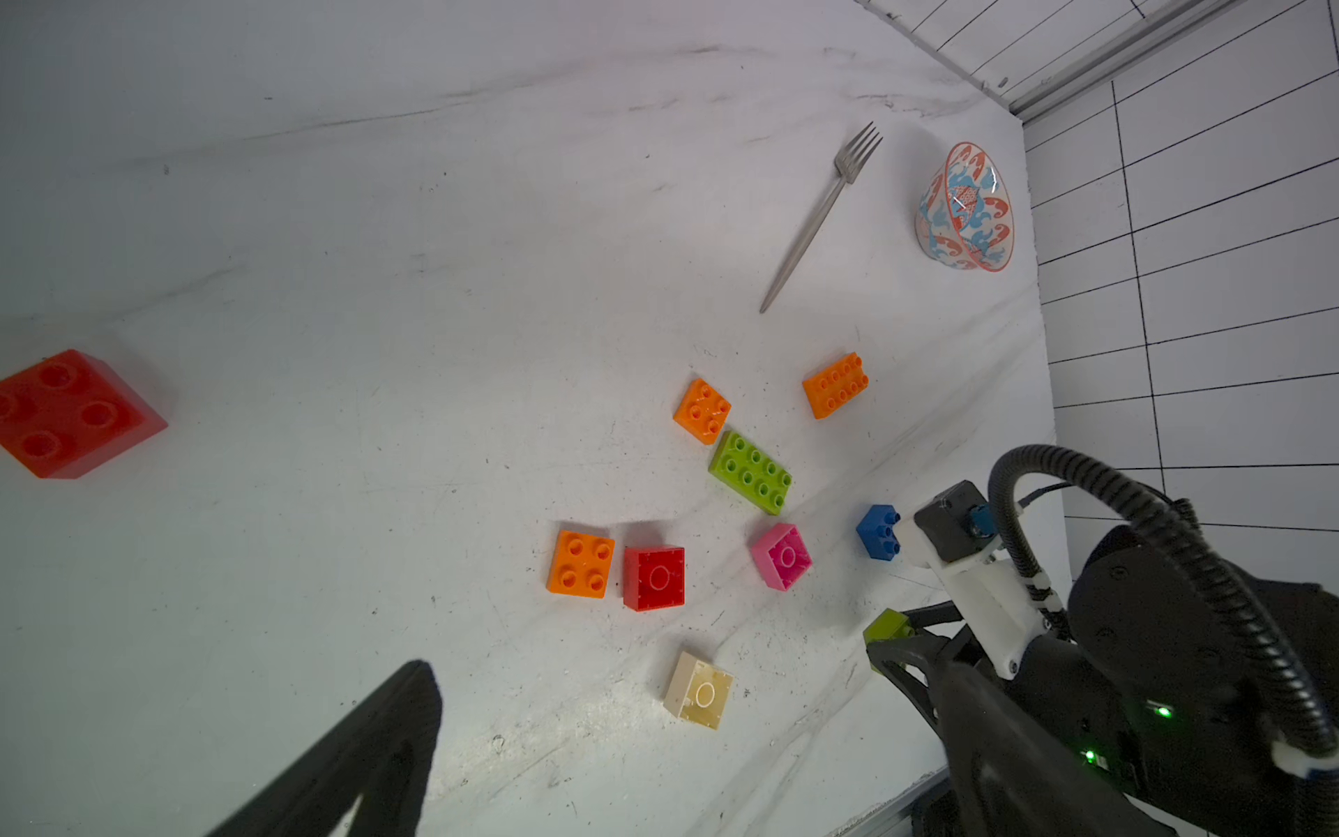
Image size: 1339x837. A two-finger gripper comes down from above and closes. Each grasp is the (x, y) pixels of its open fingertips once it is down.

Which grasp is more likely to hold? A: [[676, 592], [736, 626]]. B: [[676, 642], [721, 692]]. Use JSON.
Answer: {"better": "B", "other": "misses"}

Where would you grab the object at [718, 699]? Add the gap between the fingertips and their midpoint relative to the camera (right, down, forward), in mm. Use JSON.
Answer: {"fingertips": [[677, 728], [705, 642]], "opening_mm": 49, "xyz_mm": [-1, 158, 299]}

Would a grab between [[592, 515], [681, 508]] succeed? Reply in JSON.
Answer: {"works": false, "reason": "misses"}

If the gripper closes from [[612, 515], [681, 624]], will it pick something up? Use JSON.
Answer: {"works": true}

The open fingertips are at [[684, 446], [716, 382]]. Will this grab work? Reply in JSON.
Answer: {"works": true}

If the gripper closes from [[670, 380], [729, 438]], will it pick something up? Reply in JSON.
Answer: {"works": false, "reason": "blocked"}

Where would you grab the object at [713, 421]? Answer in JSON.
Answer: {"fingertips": [[678, 442], [718, 384]]}

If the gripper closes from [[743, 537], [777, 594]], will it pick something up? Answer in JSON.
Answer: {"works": true}

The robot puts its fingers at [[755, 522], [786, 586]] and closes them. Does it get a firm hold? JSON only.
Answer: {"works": true}

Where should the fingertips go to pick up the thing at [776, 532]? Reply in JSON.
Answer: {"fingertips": [[740, 523], [792, 594]]}

